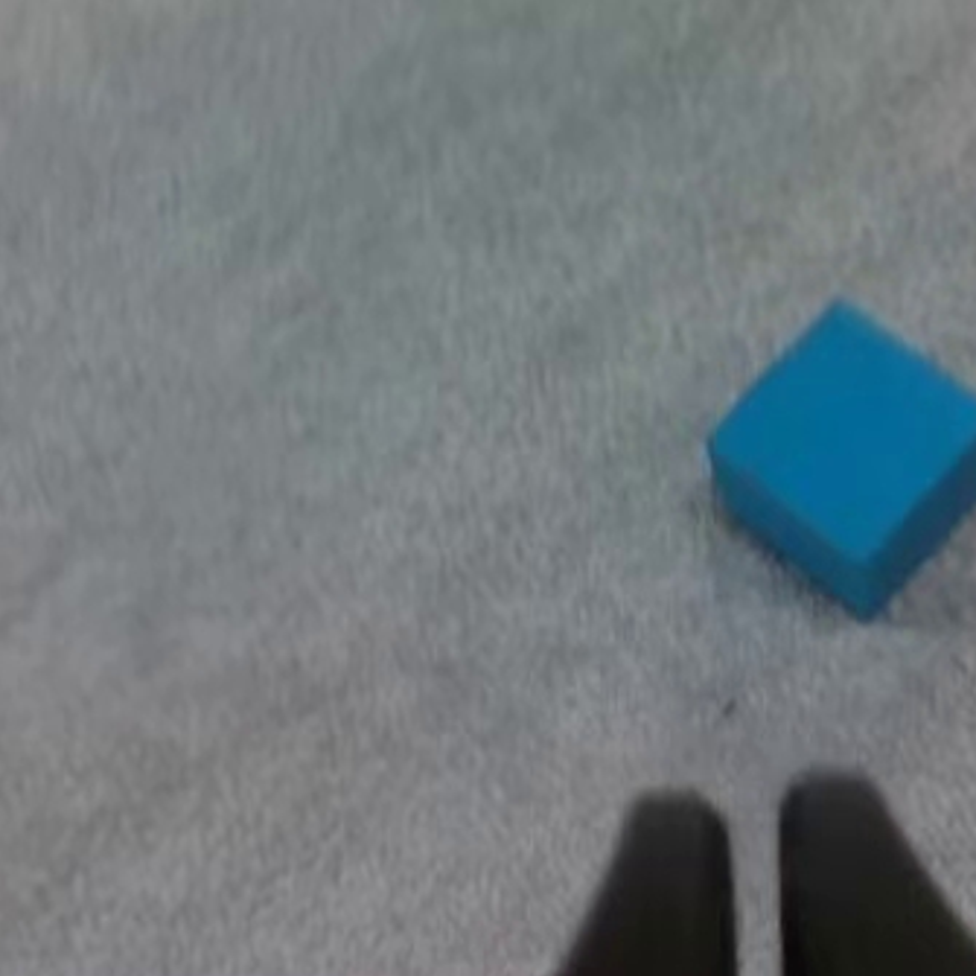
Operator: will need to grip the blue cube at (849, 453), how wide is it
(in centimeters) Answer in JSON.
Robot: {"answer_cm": 4.3}
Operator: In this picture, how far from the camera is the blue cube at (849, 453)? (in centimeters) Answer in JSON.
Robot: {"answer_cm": 28.6}
